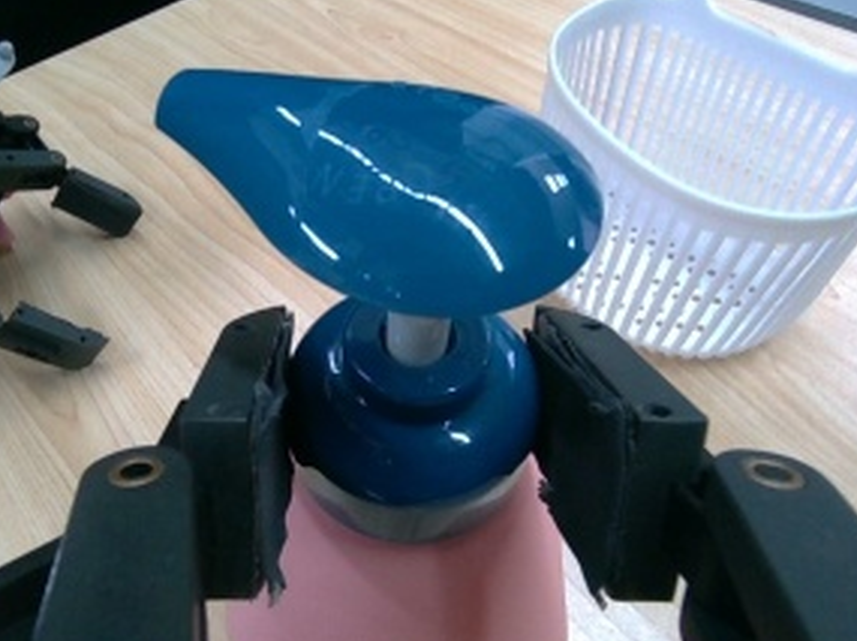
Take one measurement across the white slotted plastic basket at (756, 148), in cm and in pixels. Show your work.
Actual size ~ 12.8 cm
Edge pixels: (736, 22), (736, 350)
Apparent size = 350 - 22 = 328 px
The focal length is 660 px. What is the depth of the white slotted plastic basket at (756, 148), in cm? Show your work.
Distance from the camera = focal length * actual size / apparent size = 660 * 12.8 / 328 = 25.8 cm
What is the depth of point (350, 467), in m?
0.079
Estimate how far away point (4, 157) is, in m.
0.299
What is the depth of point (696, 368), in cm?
26.8
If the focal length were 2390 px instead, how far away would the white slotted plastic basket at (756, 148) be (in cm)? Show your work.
Distance from the camera = focal length * actual size / apparent size = 2390 * 12.8 / 328 = 93.3 cm
